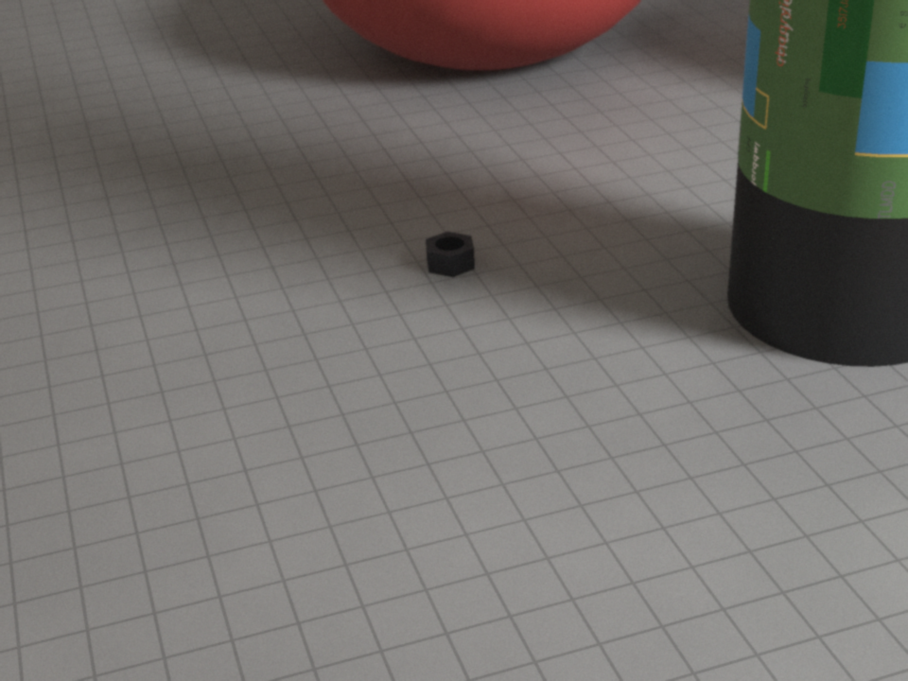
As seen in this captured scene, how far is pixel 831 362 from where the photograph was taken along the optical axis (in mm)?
331

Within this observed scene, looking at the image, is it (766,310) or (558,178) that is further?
(558,178)

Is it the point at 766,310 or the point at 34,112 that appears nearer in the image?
the point at 766,310

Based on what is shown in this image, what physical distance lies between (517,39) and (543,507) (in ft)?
0.744

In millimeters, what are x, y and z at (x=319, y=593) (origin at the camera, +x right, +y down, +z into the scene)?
(-27, 50, 270)

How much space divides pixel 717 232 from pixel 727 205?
1.7 centimetres

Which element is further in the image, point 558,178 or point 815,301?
point 558,178

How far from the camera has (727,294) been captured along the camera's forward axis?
35.9cm

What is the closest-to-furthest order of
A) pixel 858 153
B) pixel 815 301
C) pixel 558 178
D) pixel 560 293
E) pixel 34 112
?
pixel 858 153 → pixel 815 301 → pixel 560 293 → pixel 558 178 → pixel 34 112

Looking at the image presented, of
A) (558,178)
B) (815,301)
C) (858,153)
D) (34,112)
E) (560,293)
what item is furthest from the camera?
(34,112)

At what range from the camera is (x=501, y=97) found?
48.3 centimetres

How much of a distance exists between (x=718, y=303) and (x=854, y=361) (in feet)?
0.138

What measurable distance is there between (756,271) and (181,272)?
0.158 meters

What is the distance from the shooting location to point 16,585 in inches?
10.82

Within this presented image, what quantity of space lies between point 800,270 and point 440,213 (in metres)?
0.123

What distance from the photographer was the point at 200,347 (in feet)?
1.145

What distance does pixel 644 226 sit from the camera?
15.58 inches

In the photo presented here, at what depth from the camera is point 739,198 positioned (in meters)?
0.337

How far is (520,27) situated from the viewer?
463 mm

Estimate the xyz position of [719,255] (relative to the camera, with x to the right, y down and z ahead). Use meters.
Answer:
(0.074, -0.023, 0.379)

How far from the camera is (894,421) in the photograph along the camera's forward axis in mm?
310

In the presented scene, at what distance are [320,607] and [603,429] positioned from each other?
82mm

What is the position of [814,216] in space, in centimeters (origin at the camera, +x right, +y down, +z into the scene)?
(8.3, -2.9, 31.4)
